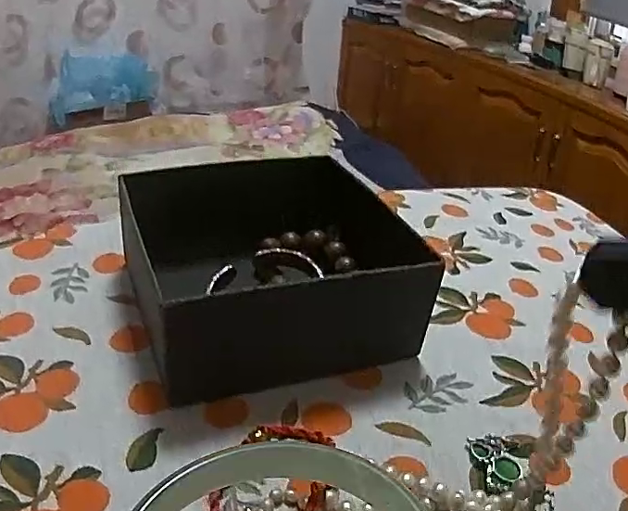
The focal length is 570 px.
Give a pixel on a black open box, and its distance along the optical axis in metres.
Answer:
[297, 326], 0.236 metres

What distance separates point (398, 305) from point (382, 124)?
2.055m

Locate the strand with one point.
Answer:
[557,415]

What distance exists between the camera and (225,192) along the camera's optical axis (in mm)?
329

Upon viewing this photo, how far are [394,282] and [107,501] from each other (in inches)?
5.84

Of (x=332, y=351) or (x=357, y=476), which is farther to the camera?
(x=332, y=351)

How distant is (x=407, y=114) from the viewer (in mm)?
2063

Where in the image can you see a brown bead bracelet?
(311, 243)

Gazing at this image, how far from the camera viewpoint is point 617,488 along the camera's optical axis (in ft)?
0.723

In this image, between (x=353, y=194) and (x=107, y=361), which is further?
(x=353, y=194)

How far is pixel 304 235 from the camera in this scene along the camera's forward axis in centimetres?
35.0

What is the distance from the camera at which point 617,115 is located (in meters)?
1.284

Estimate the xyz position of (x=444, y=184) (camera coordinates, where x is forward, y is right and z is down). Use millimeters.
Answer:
(1928, 445, -255)

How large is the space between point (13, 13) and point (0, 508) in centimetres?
202.1

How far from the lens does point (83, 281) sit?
30.9 centimetres

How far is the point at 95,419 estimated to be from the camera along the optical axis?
0.730ft

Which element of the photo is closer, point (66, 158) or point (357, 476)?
point (357, 476)

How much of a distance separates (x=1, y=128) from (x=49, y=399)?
6.532 feet

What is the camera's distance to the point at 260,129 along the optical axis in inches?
57.47

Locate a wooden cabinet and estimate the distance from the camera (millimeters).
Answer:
(538, 127), 1525 millimeters

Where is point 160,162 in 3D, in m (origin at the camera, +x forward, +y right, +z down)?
(1.258, -0.342, -0.219)
